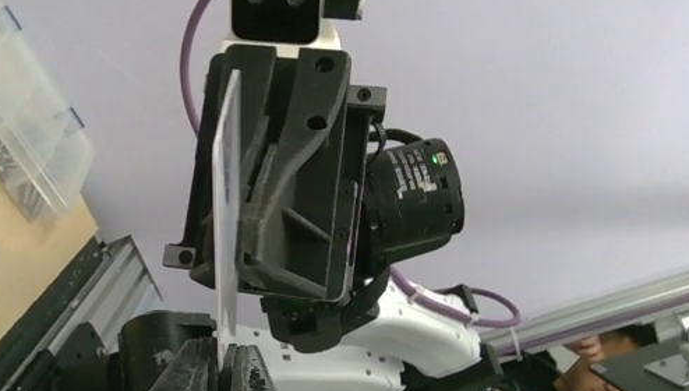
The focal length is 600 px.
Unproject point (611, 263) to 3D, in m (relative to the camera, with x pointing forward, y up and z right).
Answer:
(0.775, -0.085, 0.320)

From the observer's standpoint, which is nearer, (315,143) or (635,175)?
(315,143)

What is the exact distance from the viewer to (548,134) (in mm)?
717

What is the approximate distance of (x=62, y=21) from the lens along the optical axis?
66.6 centimetres

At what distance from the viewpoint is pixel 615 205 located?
749mm

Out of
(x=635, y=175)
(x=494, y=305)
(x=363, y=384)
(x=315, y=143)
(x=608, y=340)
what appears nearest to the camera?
(x=315, y=143)

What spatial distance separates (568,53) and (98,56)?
51.8 centimetres

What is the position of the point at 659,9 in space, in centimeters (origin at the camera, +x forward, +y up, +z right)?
(67.3, 18.4, 31.1)

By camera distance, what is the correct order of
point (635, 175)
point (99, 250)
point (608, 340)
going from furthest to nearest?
point (608, 340), point (635, 175), point (99, 250)

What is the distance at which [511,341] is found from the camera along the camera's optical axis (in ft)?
2.569

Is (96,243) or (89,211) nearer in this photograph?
(96,243)

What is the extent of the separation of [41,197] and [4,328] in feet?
0.451

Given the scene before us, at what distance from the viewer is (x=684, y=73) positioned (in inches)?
27.47

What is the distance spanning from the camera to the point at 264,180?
0.639 feet

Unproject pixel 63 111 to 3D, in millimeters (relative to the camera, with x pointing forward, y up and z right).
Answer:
(606, 90, -296)

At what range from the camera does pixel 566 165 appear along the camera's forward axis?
2.394 ft

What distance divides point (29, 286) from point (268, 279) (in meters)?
0.416

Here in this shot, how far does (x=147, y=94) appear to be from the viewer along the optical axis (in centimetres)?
69.8

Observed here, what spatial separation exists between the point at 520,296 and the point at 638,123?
0.782 feet

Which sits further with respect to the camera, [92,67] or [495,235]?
[495,235]

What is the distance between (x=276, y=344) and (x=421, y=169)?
0.714 feet

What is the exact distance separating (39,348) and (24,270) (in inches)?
2.94

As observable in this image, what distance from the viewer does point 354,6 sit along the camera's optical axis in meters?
0.282
